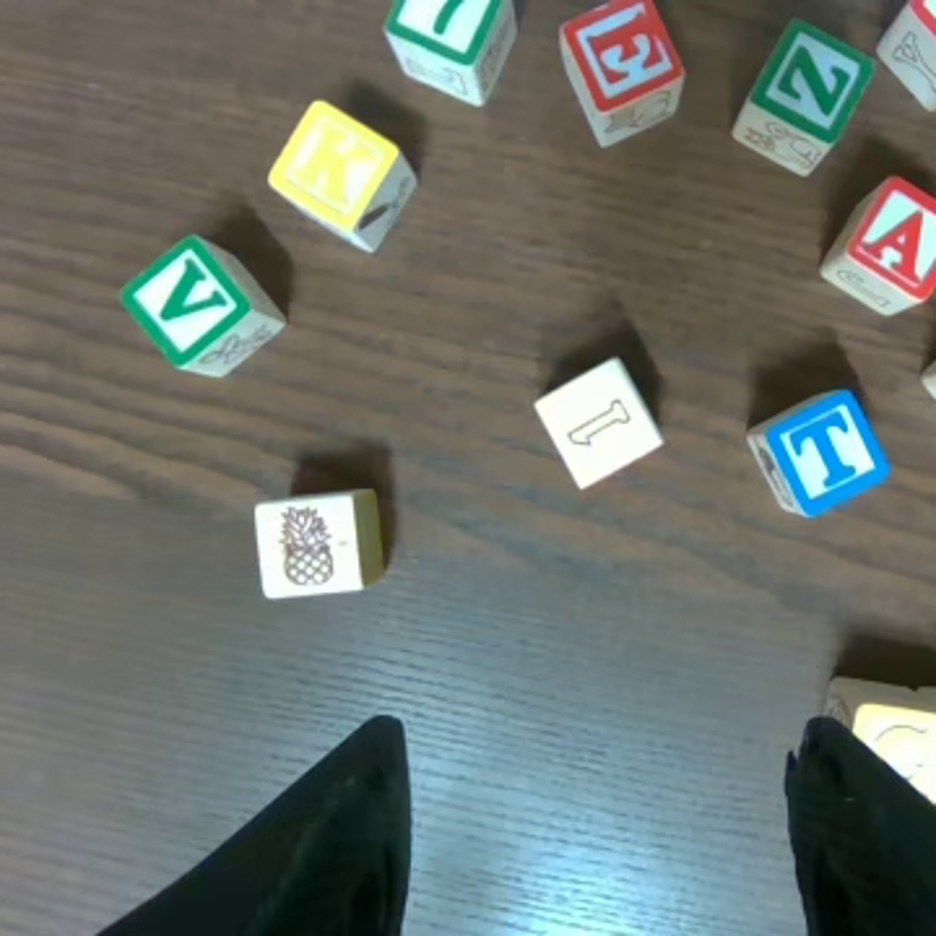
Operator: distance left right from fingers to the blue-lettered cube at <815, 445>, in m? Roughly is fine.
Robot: Right: 0.07 m
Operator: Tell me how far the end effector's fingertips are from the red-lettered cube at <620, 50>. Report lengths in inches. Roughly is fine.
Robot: 9 in
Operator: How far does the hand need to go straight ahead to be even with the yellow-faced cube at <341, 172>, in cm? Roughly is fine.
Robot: 20 cm
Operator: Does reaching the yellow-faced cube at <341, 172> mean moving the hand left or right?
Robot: Left
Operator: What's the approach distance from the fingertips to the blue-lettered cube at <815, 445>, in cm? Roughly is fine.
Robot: 16 cm
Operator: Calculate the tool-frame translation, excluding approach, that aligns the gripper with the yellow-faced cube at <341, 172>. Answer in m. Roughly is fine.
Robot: Left: 0.07 m / up: 0.04 m
